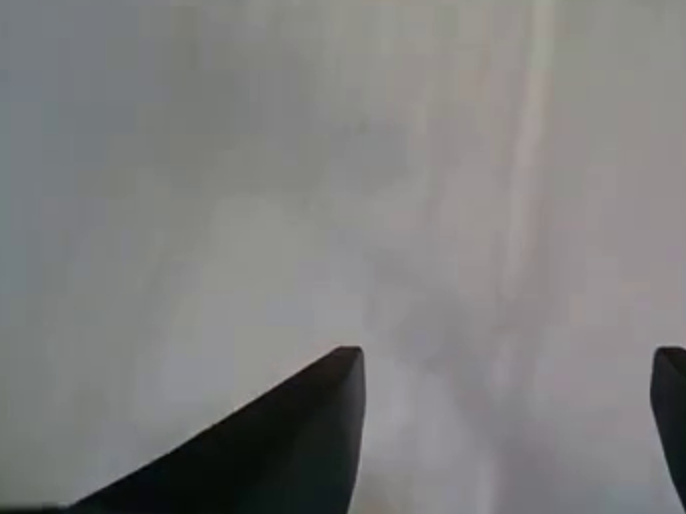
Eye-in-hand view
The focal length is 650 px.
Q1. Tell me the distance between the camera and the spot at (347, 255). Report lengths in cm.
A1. Around 27.5cm.

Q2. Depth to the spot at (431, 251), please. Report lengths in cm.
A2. Around 27.8cm.

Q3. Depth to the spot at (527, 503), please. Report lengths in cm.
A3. Around 31.2cm.

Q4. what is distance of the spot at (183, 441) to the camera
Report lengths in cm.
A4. Around 28.9cm.

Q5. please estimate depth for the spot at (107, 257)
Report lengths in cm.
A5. Around 26.8cm.

